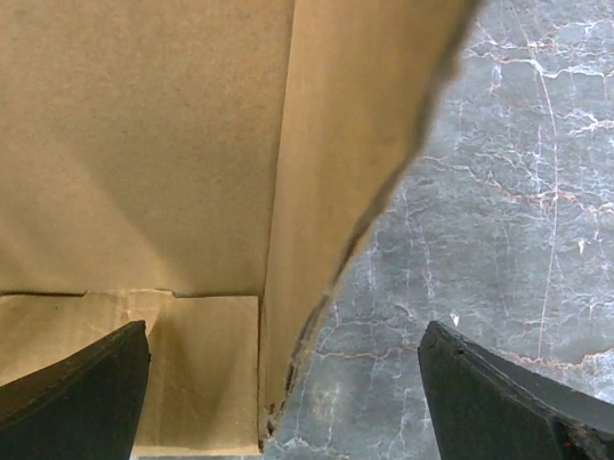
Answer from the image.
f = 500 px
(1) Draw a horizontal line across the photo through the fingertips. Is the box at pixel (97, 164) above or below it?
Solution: above
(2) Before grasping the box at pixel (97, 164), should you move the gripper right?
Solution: no
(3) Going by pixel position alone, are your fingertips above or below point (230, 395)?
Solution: above
